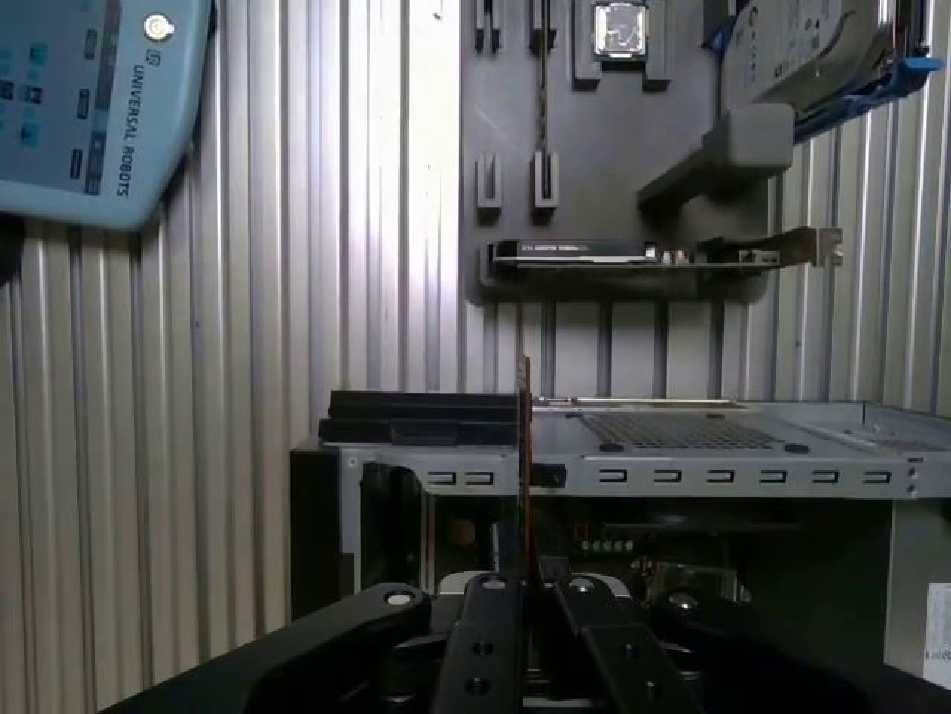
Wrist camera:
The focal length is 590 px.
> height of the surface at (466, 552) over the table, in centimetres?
~1.9cm
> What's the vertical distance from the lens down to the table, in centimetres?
~40.0cm
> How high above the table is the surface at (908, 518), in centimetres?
~15.6cm
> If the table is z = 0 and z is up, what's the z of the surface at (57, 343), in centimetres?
~0.0cm
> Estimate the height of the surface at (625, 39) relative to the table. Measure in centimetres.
~1.5cm
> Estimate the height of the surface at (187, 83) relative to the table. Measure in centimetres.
~3.0cm
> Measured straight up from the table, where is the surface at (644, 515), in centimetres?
~15.4cm
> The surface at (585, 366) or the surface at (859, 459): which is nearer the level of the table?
the surface at (585, 366)
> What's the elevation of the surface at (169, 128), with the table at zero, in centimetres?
~3.1cm
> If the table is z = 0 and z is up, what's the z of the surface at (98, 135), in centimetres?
~2.7cm
